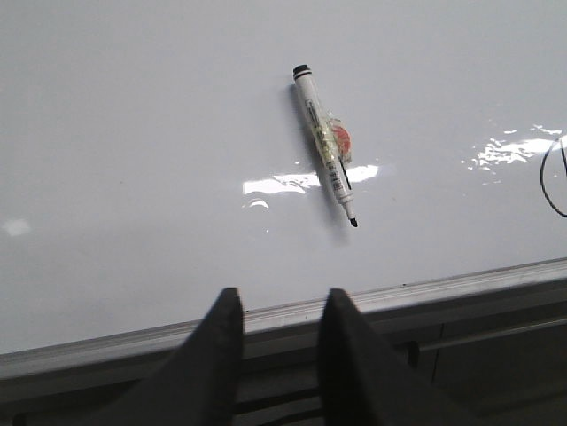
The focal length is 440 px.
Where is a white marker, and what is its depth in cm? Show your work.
Location: (317, 119)
Edges: (299, 66), (355, 226)
Apparent size = √((355 − 299)² + (226 − 66)²) = 170 px
True size ≈ 13.7 cm
Depth = focal length × true size ÷ apparent size = 440 × 13.7 ÷ 170 = 35.5 cm
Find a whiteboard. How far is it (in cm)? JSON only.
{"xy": [160, 185], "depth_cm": 35.3}
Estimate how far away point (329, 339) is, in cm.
10.2
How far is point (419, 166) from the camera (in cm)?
38.5
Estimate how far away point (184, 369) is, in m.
0.075
